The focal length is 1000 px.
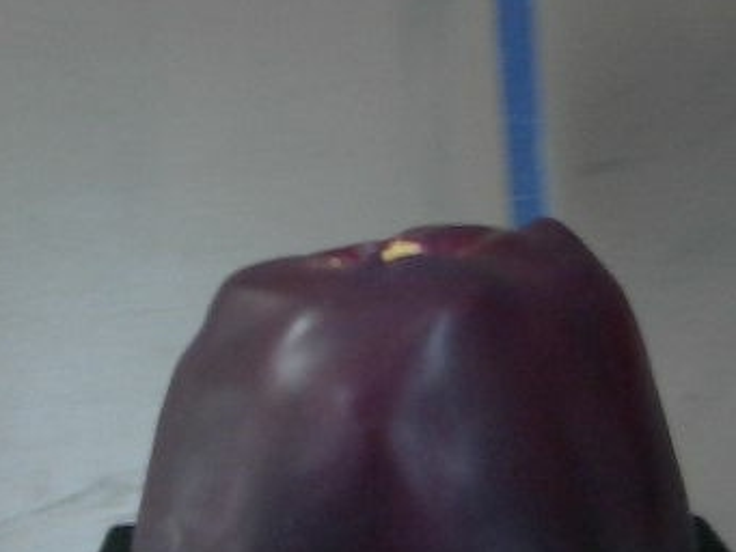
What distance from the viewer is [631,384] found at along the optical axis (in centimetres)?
13.1

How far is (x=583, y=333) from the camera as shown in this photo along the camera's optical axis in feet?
0.41

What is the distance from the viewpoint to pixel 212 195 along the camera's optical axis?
0.27 meters

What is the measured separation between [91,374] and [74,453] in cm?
2.5

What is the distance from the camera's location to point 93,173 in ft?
0.91

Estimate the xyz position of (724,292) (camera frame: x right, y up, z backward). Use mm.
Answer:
(91, -4, -261)

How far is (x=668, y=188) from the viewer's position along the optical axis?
257 mm

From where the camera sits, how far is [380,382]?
118mm

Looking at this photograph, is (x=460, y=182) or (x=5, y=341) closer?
(x=460, y=182)

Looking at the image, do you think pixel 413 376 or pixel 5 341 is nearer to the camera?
pixel 413 376

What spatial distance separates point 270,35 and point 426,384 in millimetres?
167

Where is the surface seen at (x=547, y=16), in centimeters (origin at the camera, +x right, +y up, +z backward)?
(4.5, 6.6, -25.2)

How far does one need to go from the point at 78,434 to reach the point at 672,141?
184mm

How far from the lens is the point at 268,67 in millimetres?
264

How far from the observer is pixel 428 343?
118 mm

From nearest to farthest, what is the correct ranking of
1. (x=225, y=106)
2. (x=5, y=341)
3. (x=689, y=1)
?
1. (x=689, y=1)
2. (x=225, y=106)
3. (x=5, y=341)

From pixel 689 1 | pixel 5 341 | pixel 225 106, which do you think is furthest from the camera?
pixel 5 341

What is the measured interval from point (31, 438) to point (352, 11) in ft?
0.51

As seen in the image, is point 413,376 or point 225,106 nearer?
point 413,376

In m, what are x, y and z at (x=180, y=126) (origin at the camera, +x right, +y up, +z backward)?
(-0.051, 0.041, -0.270)

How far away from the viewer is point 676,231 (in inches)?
10.20

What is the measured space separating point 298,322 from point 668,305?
164 mm
